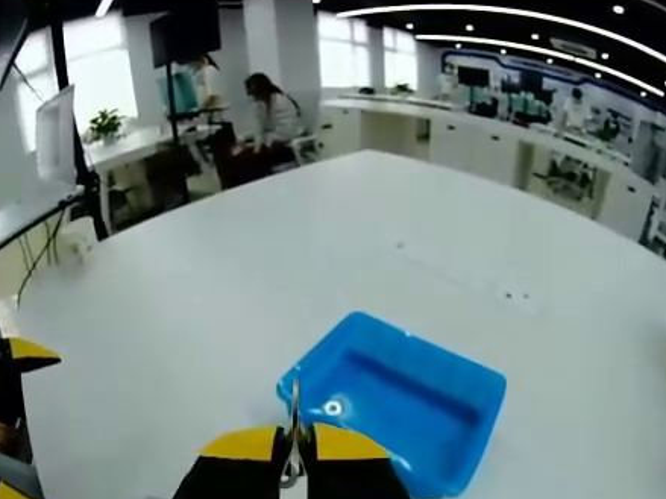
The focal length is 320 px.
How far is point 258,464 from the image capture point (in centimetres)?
6.8

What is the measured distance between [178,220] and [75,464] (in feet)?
1.772

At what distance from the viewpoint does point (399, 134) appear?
352.6 cm

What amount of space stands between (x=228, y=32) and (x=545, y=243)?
191.02 inches

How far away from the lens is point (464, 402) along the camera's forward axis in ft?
0.859

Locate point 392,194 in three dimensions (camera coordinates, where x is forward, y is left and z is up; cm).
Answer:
(74.4, -14.1, 12.9)

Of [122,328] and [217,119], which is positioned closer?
[122,328]

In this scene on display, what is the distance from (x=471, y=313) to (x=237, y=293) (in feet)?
1.028

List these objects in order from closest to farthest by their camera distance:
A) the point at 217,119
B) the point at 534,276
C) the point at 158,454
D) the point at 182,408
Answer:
the point at 158,454 → the point at 182,408 → the point at 534,276 → the point at 217,119

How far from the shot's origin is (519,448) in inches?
8.63

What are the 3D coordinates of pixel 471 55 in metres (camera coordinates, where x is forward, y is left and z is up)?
(4.916, -2.748, 3.711)

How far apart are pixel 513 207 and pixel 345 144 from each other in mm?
2775

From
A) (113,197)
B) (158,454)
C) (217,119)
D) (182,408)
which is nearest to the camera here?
(158,454)

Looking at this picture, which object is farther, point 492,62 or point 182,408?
point 492,62

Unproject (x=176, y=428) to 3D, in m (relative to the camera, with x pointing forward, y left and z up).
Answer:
(0.236, 0.140, -0.165)

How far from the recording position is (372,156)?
1.062 m

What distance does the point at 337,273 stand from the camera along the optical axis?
46.2 cm

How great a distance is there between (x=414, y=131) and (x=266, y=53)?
6.980 ft

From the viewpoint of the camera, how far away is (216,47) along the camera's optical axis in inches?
54.60

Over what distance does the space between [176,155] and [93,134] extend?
1493 millimetres

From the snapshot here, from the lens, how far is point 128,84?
10.526ft

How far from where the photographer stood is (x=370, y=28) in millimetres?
5134

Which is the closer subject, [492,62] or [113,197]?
[113,197]
